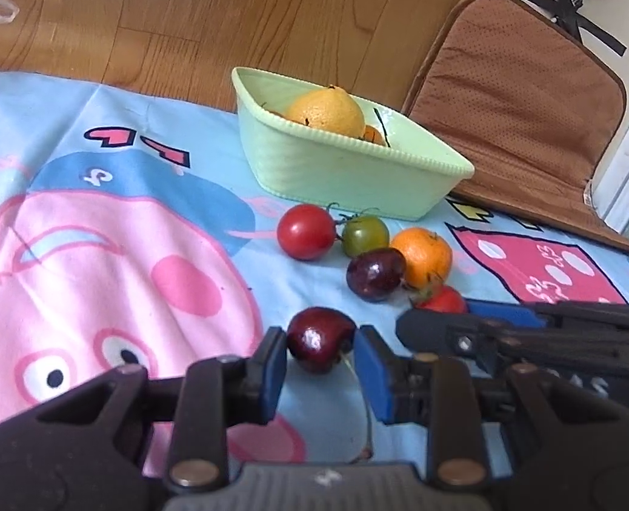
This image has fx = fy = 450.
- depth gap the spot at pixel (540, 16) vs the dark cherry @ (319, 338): 300 millimetres
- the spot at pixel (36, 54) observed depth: 351 millimetres
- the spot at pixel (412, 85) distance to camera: 487 millimetres
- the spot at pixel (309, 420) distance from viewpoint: 154 millimetres
